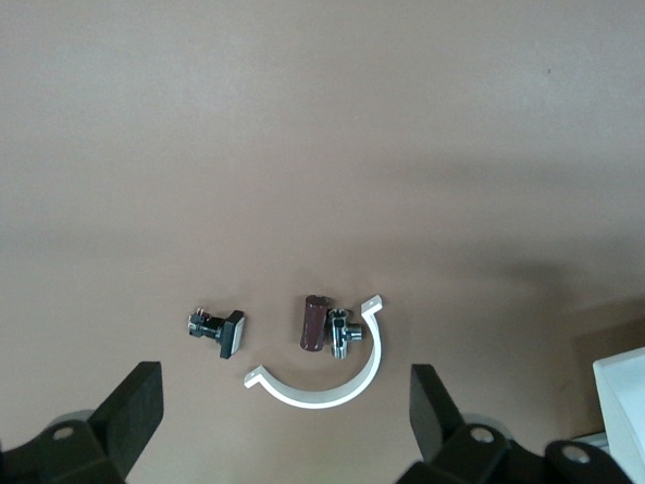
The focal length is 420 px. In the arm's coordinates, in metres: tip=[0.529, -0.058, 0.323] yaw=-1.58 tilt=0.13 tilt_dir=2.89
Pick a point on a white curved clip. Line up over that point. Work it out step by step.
White curved clip: pixel (346, 392)
Spot straight below the gripper: (312, 220)
Offset right in the picture ≈ 0.039 m
Offset up in the picture ≈ -0.217 m
Picture right, in the arm's axes = (cos(yaw), sin(yaw)) = (cos(-1.58), sin(-1.58)) = (-0.009, -1.000)
Picture up, in the arm's axes = (-sin(yaw), cos(yaw)) = (1.000, -0.009)
Move = offset right * picture right + offset up * picture up = 0.039 * (-0.009, -1.000) + (-0.217) * (1.000, -0.009) = (-0.217, -0.037) m
Goal = tip + move = (0.529, -0.058) + (-0.217, -0.037) = (0.312, -0.095) m
Length of the move = sqrt((-0.217)^2 + (-0.037)^2) = 0.220 m
Lined up before moving (within 0.02 m)? 0.220 >= 0.02, so no
